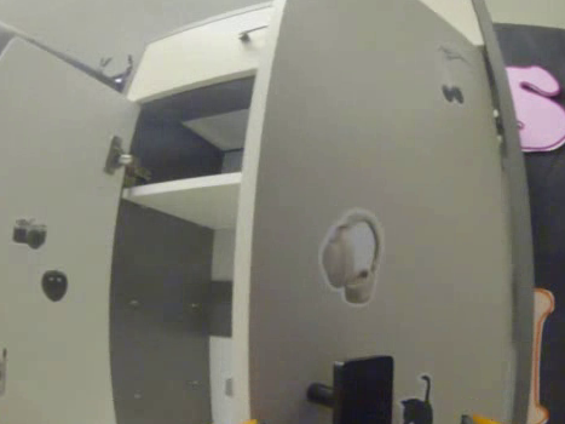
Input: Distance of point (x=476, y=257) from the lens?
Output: 0.273m
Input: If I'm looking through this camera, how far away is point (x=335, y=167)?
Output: 0.211m
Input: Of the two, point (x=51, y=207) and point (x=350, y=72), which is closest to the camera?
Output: Point (x=350, y=72)
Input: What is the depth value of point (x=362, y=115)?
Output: 0.232m
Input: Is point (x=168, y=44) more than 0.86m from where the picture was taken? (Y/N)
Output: N
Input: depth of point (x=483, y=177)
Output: 0.305m
